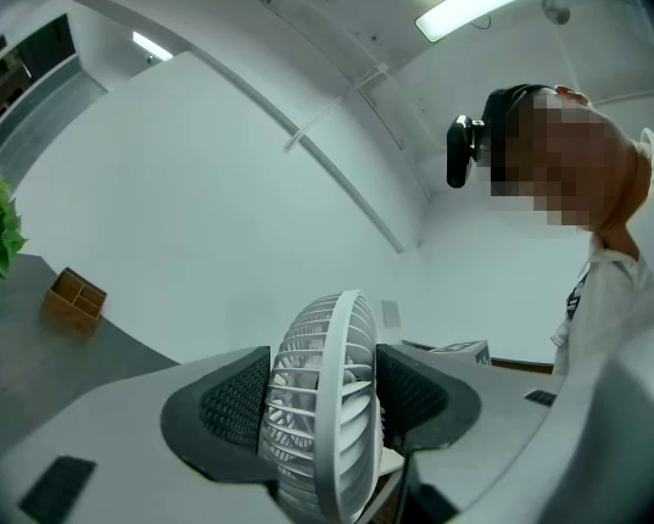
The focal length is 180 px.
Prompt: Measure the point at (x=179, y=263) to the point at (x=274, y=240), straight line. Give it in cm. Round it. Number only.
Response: 47

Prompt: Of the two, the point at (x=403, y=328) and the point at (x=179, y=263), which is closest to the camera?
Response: point at (x=179, y=263)

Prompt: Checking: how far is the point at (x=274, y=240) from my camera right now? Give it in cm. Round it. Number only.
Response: 94

